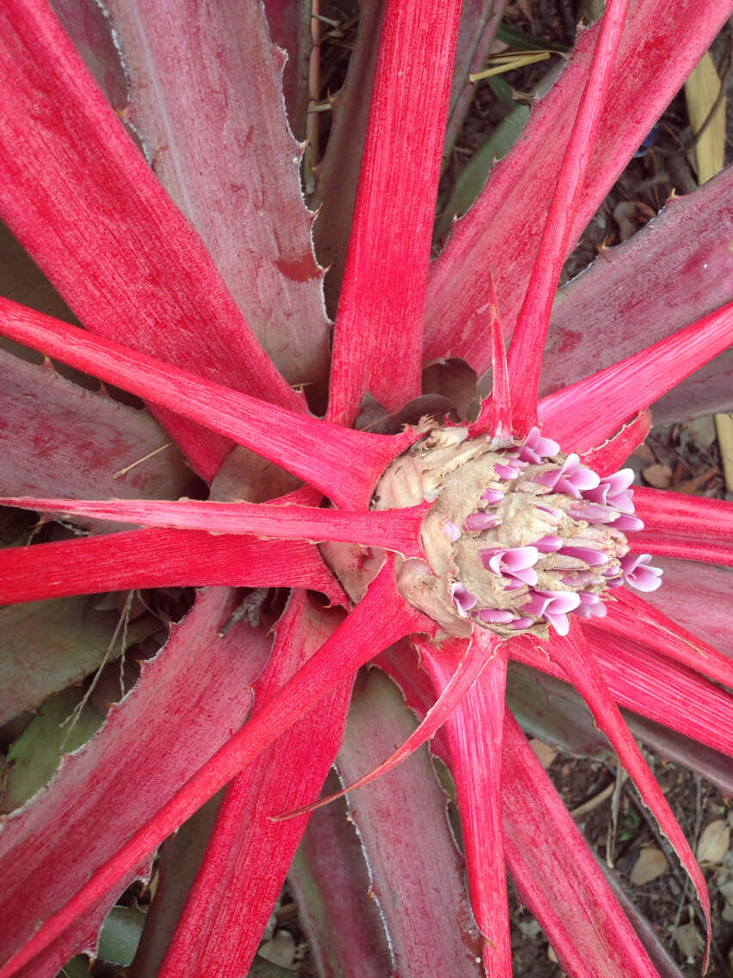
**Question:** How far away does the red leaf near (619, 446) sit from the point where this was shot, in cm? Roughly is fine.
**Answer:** 45 centimeters

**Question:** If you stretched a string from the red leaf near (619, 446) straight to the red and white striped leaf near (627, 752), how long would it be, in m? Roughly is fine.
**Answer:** 0.11 meters

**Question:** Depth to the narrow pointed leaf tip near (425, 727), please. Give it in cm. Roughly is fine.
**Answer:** 39 centimeters

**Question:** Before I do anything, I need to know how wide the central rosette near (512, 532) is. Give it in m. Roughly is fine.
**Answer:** 0.07 meters

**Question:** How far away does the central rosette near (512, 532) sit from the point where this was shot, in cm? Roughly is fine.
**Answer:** 40 centimeters

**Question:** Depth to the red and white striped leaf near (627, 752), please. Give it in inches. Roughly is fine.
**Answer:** 17 inches

